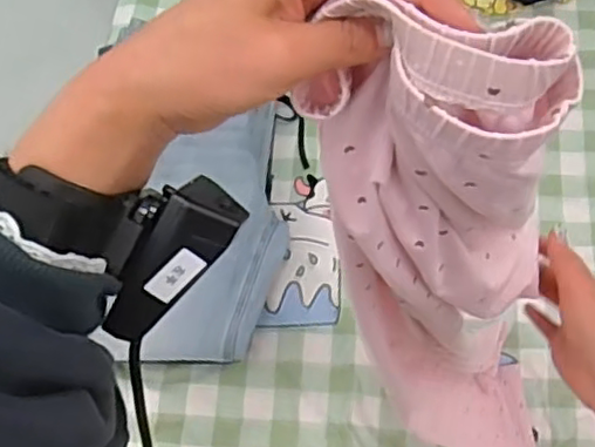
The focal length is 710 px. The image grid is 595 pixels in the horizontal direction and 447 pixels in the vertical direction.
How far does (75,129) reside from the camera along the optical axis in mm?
270

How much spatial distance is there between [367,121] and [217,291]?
673 millimetres

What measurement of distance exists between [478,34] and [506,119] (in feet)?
0.124

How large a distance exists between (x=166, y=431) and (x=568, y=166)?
69.6 cm

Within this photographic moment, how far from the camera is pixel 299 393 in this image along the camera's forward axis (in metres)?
0.994

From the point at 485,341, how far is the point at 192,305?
382 mm

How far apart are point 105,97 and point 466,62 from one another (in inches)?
5.06

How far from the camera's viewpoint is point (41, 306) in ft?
0.895

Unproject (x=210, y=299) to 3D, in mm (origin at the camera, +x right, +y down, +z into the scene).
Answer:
(-108, 96, 958)

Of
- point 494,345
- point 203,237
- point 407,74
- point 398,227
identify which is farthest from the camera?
point 494,345

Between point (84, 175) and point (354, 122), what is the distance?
111 mm

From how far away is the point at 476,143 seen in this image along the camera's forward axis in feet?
0.840

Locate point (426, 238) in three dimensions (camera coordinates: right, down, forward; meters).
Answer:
(0.067, 0.008, 0.363)

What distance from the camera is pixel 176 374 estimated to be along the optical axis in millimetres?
1020

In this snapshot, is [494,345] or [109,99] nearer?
[109,99]

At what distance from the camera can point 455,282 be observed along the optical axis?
42.8 cm

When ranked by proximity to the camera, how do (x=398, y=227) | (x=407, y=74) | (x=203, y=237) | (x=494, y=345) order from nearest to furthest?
1. (x=407, y=74)
2. (x=203, y=237)
3. (x=398, y=227)
4. (x=494, y=345)

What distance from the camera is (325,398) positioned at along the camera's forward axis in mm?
986

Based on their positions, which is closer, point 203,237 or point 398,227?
point 203,237

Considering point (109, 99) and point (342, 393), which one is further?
point (342, 393)

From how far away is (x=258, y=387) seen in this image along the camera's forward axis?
1.004 m

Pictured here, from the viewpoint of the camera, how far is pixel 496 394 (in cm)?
95.2

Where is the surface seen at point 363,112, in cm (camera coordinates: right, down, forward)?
(2.9, -4.9, 30.8)
